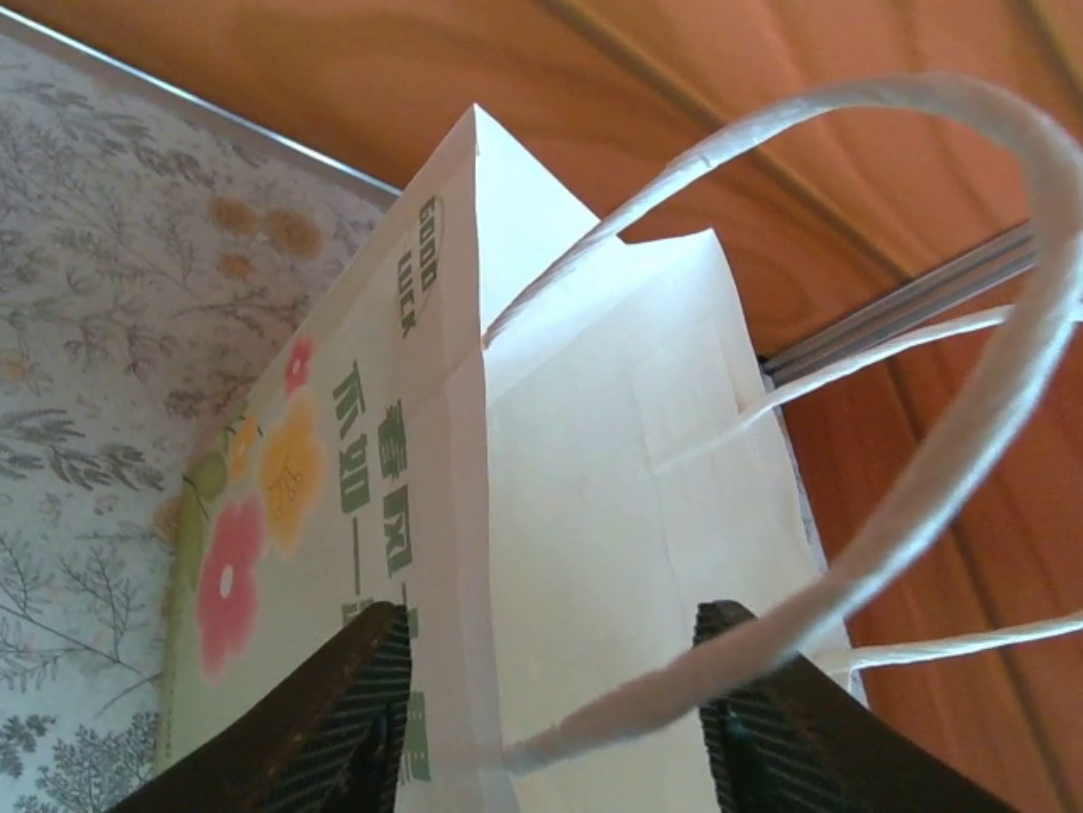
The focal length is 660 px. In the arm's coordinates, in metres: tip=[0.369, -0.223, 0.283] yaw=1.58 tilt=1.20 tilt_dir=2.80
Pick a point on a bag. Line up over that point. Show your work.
Bag: pixel (572, 492)
Spot straight below the gripper: (118, 776)
Offset right in the image ~ 0.069 m
Offset up in the image ~ 0.072 m
Image right, in the arm's axes = (cos(yaw), sin(yaw)) = (cos(1.58), sin(1.58)) = (-0.009, 1.000)
Image up, in the arm's axes = (-sin(yaw), cos(yaw)) = (-1.000, -0.009)
Move = offset right * image right + offset up * image up = 0.069 * (-0.009, 1.000) + 0.072 * (-1.000, -0.009) = (-0.073, 0.068) m
Goal = tip + move = (0.369, -0.223) + (-0.073, 0.068) = (0.296, -0.155) m
Distance to move = sqrt((-0.073)**2 + 0.068**2) = 0.100 m
Lined up already (within 0.02 m)? 0.100 >= 0.02, so no
